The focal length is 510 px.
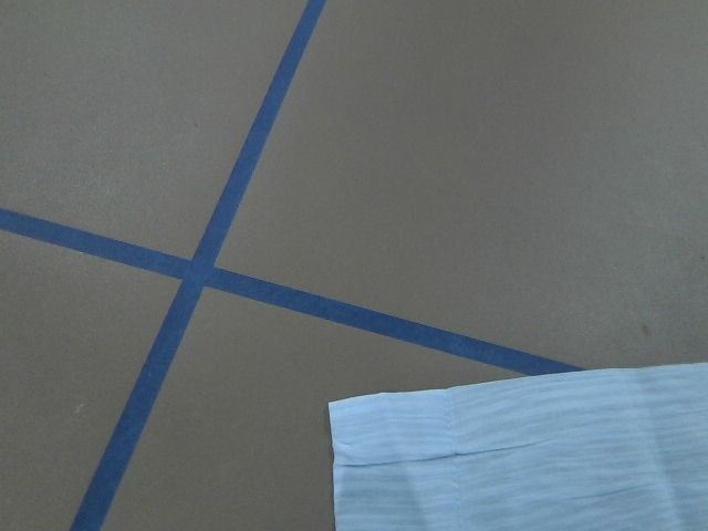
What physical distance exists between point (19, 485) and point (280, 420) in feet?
0.31

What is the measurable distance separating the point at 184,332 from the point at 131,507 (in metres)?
0.07

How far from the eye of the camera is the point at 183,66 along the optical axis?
279mm

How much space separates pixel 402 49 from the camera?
11.99 inches

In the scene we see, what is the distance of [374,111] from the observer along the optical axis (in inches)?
11.04

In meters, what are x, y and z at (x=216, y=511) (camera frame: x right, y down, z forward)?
(-0.050, 0.087, 0.185)

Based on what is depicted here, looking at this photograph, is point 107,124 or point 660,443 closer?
point 660,443

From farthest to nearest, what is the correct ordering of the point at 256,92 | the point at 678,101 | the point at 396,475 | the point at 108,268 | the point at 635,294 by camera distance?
the point at 678,101
the point at 256,92
the point at 635,294
the point at 108,268
the point at 396,475

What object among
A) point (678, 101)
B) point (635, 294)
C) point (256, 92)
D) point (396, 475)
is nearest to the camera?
point (396, 475)

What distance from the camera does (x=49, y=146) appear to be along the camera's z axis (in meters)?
0.25

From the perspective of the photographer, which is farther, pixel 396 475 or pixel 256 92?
pixel 256 92

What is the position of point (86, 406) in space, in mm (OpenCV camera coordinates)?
(-102, 53, 196)

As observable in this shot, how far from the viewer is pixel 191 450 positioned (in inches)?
7.60

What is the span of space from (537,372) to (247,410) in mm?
123

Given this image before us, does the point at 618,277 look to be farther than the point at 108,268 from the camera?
Yes

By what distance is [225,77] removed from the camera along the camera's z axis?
0.914 feet

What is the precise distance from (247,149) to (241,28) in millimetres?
89

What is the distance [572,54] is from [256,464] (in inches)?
11.73

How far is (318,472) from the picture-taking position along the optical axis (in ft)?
0.64

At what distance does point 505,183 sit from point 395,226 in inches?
2.61

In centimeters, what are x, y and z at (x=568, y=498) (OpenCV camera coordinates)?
(8.3, 8.9, 19.9)

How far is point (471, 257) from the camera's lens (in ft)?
0.80

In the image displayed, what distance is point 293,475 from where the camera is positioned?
19.3 centimetres
